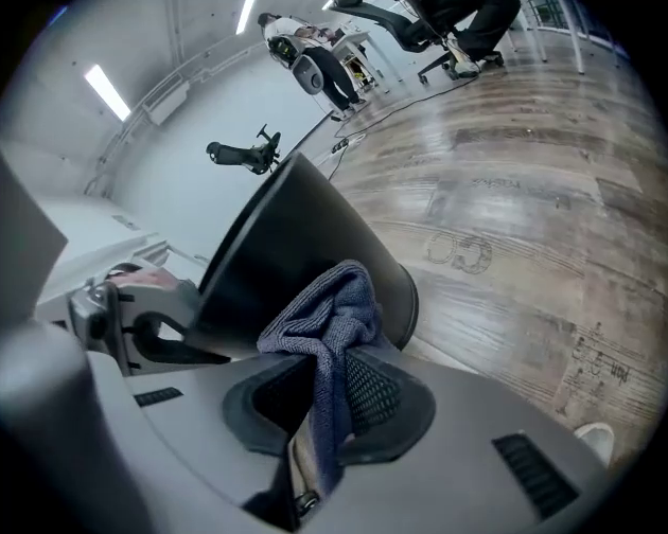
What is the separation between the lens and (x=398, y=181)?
0.408 m

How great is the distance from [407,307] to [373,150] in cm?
69.4

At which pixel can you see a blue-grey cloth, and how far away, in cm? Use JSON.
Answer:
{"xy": [329, 303], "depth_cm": 10.4}

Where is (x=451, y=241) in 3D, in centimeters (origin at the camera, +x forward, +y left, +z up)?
(24.2, -20.3, 4.5)

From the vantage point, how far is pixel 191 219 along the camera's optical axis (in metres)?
2.506

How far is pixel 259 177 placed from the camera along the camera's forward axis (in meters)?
3.056

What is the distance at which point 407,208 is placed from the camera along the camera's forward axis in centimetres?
34.2

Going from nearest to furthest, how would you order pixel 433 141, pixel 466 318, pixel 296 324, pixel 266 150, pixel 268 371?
pixel 268 371, pixel 296 324, pixel 466 318, pixel 433 141, pixel 266 150

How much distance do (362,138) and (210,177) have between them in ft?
10.688

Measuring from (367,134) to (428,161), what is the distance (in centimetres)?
64.9

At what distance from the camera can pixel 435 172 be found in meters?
0.330

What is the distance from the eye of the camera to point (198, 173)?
229.0cm

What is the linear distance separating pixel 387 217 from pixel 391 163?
257mm

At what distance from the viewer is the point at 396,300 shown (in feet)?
0.639

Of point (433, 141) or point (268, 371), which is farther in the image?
point (433, 141)

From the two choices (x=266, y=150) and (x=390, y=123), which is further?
(x=266, y=150)

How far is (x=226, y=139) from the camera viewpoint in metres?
2.343

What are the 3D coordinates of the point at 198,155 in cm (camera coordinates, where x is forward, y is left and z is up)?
(215.8, 261.4, 217.2)
